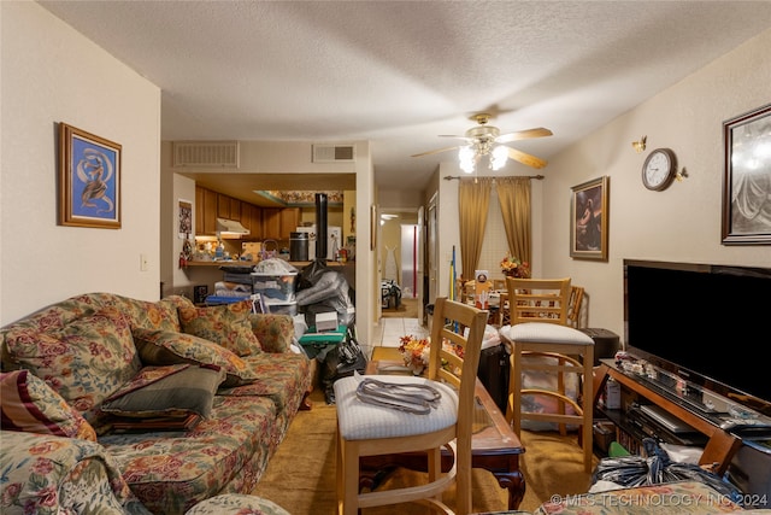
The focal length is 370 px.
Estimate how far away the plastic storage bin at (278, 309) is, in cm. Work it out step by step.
Opposite edges: (266, 308), (297, 308)
Real size: about 32.4 cm
Size in pixels = 297 - 266 = 31 px
Distance from the camera = focal length * real size / size in pixels = 370 * 32.4 / 31 = 386.7 cm
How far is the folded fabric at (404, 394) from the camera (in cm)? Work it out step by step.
Opposite edges: (356, 388), (439, 402)
Real size: about 30.1 cm
Size in pixels = sqrt((439 - 356)^2 + (402 - 388)^2) = 84 px
Distance from the camera = focal length * real size / size in pixels = 370 * 30.1 / 84 = 132.6 cm
